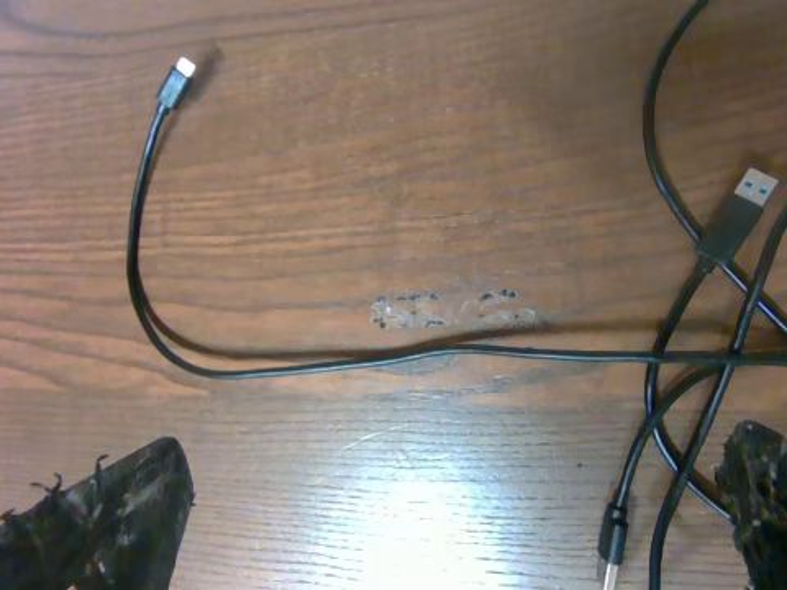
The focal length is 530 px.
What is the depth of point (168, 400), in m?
0.303
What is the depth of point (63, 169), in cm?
32.6
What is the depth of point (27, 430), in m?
0.330
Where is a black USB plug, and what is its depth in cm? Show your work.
Pixel: (728, 230)
Edge pixels: (708, 259), (766, 173)
Span in the image = sqrt((766 - 708)^2 + (259 - 173)^2) = 104 px
Physical span ≈ 4.3 cm
Distance = focal length * physical span / span in the image = 530 * 4.3 / 104 = 21.9 cm
